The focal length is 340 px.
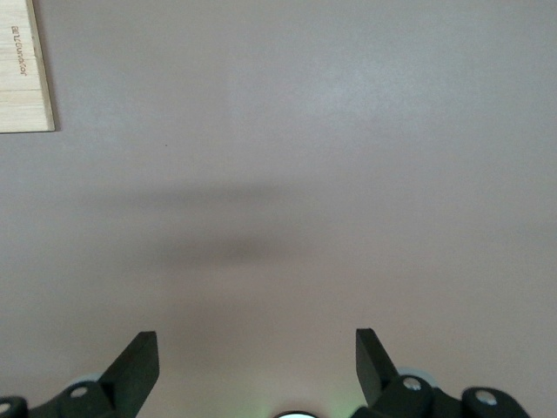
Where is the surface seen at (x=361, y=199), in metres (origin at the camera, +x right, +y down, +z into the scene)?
(0.133, -0.017, 0.554)

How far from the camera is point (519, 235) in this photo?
0.552m

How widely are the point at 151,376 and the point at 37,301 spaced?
25.44 inches

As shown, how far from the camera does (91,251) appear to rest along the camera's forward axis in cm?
60.4

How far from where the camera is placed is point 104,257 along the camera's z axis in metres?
0.605

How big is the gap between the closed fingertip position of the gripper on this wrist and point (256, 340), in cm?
50.0

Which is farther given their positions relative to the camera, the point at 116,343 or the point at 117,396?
the point at 116,343

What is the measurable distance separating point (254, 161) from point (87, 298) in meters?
0.410

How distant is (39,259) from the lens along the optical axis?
61.4 cm

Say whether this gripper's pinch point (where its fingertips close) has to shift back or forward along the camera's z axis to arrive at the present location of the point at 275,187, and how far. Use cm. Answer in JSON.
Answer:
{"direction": "forward", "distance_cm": 39.4}

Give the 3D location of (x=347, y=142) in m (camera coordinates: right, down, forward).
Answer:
(0.106, -0.108, 0.534)

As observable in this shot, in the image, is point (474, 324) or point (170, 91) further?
point (474, 324)

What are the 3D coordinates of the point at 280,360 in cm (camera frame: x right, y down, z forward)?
(0.0, 28.4, 63.4)

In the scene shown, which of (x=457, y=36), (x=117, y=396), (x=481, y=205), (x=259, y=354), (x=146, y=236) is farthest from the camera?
(x=259, y=354)

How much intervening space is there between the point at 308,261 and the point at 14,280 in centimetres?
55.2

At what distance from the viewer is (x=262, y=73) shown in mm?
518

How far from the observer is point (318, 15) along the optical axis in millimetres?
494

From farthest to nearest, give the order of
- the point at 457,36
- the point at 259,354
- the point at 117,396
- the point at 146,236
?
the point at 259,354
the point at 146,236
the point at 457,36
the point at 117,396

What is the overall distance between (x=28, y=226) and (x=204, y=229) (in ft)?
1.062

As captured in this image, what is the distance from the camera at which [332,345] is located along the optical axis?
62.0 cm

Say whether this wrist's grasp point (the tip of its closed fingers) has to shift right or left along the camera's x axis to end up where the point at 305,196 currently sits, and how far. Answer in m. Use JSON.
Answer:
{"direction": "right", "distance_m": 0.052}

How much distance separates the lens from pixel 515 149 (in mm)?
521

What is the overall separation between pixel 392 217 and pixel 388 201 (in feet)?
0.090

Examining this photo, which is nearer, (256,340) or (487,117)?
(487,117)

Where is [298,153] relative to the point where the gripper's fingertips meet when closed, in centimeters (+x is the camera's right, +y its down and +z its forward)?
(4.0, -15.1, 37.9)

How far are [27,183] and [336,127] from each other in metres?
0.537

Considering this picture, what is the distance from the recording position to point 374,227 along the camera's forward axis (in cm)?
56.4
